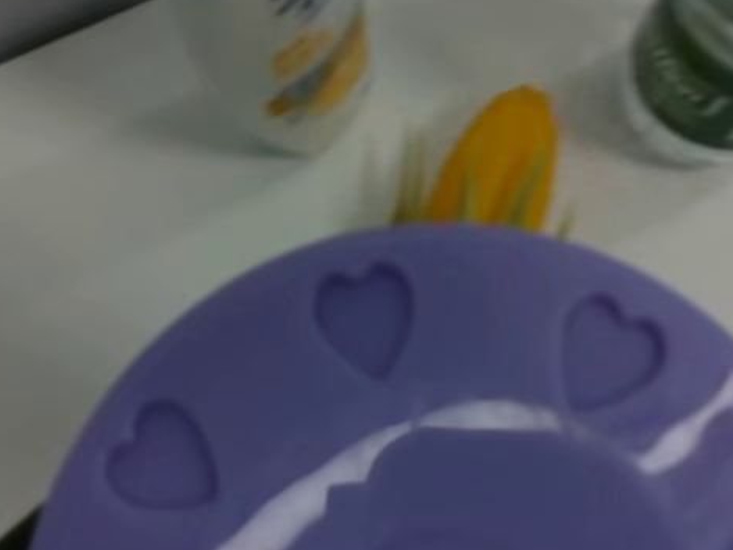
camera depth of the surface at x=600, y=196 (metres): 0.286
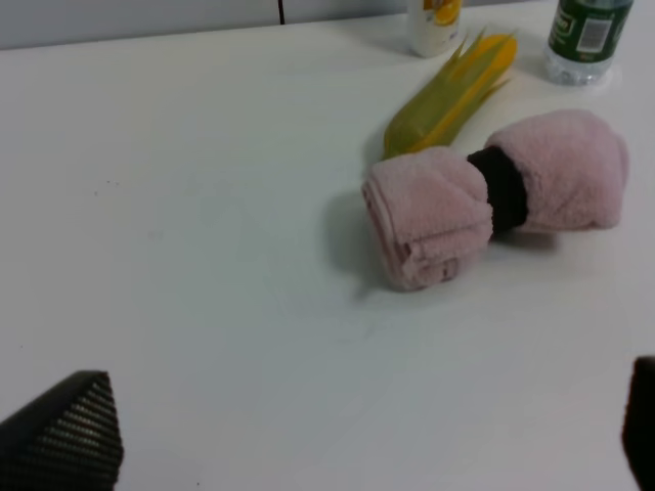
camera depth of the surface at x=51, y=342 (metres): 0.439
